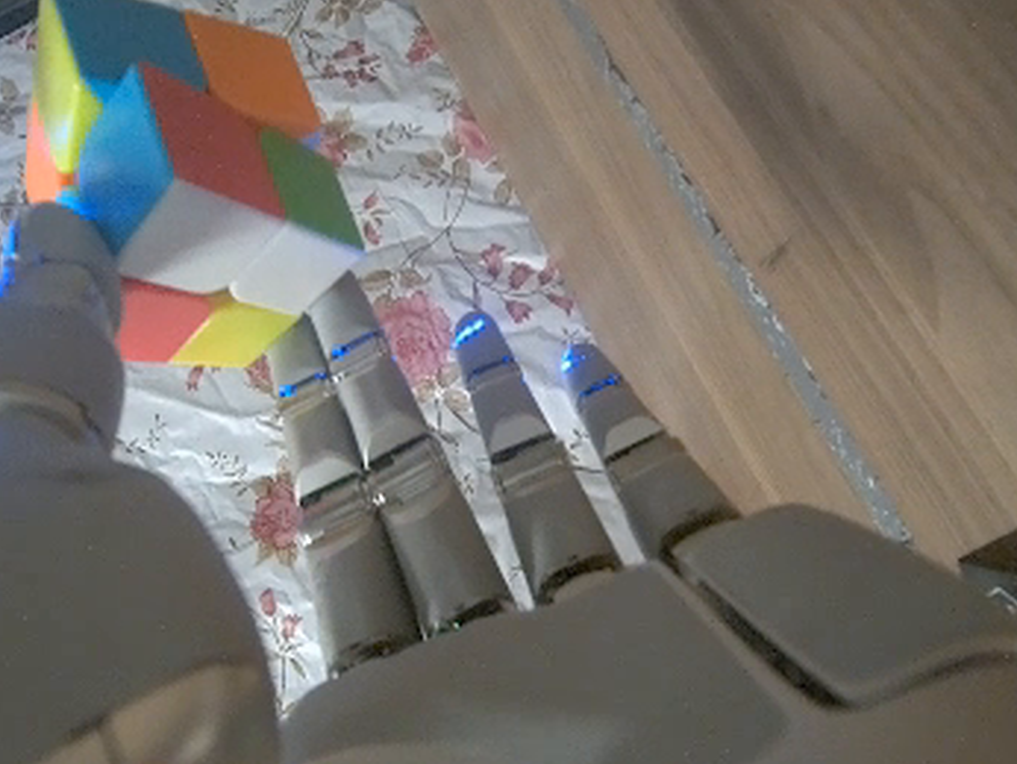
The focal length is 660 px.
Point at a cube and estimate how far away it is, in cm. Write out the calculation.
Pixel: (104, 30)
Endpoints: (34, 85), (186, 29)
Size in pixels = √((186 - 34)² + (85 - 29)²) = 162 px
Physical size ≈ 3.1 cm
Depth = focal length × physical size / size in pixels = 660 × 3.1 / 162 = 12.6 cm
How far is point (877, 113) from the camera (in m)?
0.170
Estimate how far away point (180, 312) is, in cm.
13.9
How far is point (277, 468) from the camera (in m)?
0.569
